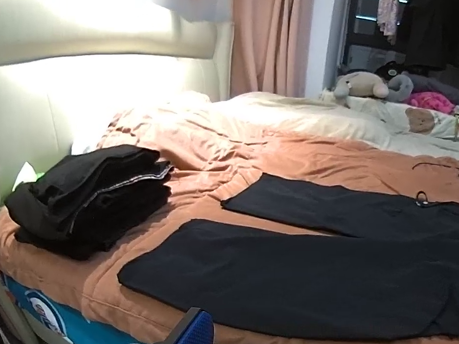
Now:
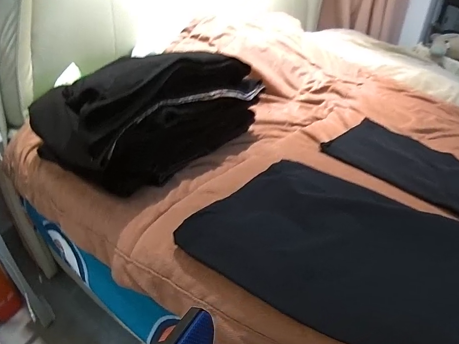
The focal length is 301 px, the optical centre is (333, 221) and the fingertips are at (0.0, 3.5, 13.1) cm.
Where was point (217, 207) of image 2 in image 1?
[145, 256]
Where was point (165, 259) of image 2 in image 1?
[114, 293]
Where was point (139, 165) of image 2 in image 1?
[91, 235]
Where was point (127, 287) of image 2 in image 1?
[93, 319]
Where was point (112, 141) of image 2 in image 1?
[71, 220]
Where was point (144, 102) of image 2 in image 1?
[87, 192]
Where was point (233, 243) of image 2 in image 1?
[154, 276]
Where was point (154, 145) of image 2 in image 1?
[98, 220]
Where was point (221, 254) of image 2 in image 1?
[146, 283]
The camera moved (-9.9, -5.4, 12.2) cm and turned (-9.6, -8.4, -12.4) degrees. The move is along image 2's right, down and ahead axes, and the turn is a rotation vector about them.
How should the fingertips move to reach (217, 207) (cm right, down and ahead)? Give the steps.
Match in image 1: (145, 256)
Lens distortion: large, but it has little effect on this depth
Corrected for the turn = (145, 256) rotated by (9.6, 8.4, 12.4) degrees = (203, 171)
Shift in y = 171 - 207 = -36 px
Pixels from centre = 171 - 221 = -50 px
Depth = (focal length · move down - pixels from centre · move ahead) / shift = (301 · (-5.4) - (-50) · 12.2) / (-36) = (-1625.4 - (-610)) / (-36) = -1015.4 / (-36) = 28.2 cm
Right of the camera ≈ -11.5 cm
Down from the camera ≈ -1.4 cm
Offset = (right, down, depth) - fingertips = (-11.5, -1.4, 28.2) - (0.0, 3.5, 13.1) = (-11.5, -4.9, 15.1) cm
Would closing now pinch that exact spot? no
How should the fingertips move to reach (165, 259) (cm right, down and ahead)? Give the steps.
Match in image 1: (114, 293)
Lens distortion: large, but it has little effect on this depth
Corrected for the turn = (114, 293) rotated by (9.6, 8.4, 12.4) degrees = (173, 199)
Shift in y = 199 - 259 = -60 px
Pixels from centre = 199 - 221 = -22 px
Depth = (focal length · move down - pixels from centre · move ahead) / shift = (301 · (-5.4) - (-22) · 12.2) / (-60) = (-1625.4 - (-268.4)) / (-60) = -1357 / (-60) = 22.6 cm
Right of the camera ≈ -14.3 cm
Down from the camera ≈ 3.2 cm
Offset = (right, down, depth) - fingertips = (-14.3, 3.2, 22.6) - (0.0, 3.5, 13.1) = (-14.3, -0.3, 9.5) cm
Would closing now pinch that exact spot? no
